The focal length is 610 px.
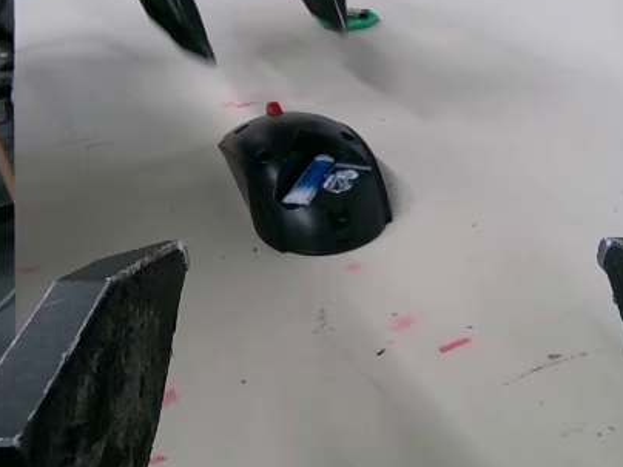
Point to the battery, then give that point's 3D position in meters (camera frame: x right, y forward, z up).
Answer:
(310,179), at (0.000, 0.251, 0.022)

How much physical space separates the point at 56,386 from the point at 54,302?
1.3 cm

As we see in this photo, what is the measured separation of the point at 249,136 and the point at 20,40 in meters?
0.35

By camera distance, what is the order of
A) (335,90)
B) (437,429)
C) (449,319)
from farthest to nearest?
(335,90)
(449,319)
(437,429)

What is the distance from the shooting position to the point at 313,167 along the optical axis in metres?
0.26

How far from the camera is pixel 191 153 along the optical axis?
0.33 m

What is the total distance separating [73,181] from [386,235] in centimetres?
16.4

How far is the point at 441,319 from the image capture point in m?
0.22

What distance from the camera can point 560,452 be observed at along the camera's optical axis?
0.17 meters

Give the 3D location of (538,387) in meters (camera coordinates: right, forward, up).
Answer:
(0.070, 0.188, -0.048)

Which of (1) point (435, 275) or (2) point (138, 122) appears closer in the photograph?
(1) point (435, 275)

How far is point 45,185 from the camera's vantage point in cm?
31.2

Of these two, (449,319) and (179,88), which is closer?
(449,319)

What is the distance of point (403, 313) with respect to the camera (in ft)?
0.72

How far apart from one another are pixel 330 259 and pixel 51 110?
0.796 ft

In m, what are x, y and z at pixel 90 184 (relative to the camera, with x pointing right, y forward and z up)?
(-0.111, 0.311, 0.025)

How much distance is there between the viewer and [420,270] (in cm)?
24.0

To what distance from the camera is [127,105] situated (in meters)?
0.39
